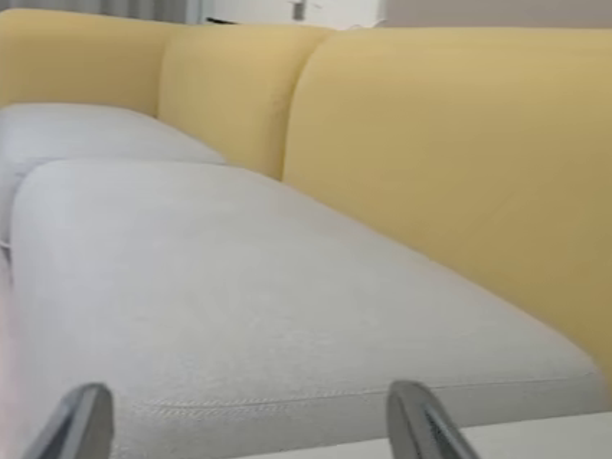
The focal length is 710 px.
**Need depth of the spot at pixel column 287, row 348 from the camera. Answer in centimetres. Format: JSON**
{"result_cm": 64.2}

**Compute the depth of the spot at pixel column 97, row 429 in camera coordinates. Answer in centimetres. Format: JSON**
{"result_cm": 9.0}

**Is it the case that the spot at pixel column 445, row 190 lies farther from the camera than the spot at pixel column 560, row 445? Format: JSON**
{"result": true}

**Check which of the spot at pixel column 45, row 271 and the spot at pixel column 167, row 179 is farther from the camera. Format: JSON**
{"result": "spot at pixel column 167, row 179"}

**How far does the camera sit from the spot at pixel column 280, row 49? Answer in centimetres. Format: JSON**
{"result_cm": 177.5}

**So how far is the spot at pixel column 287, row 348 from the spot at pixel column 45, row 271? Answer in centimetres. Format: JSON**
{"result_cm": 42.1}

